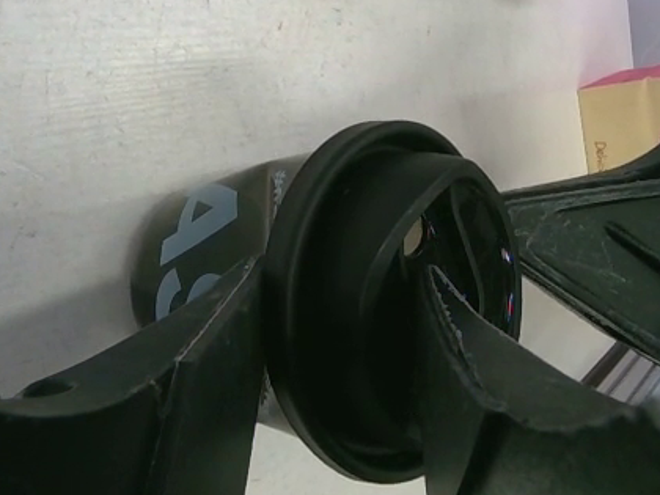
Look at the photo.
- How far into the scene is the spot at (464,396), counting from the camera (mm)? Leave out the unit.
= 73
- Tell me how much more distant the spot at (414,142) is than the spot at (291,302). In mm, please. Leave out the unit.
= 26
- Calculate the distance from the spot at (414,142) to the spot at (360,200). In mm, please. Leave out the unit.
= 30
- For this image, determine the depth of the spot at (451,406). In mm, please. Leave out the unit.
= 76
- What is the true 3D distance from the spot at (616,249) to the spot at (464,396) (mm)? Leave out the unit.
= 130
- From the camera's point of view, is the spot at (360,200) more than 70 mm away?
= yes
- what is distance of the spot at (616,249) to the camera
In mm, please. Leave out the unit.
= 181
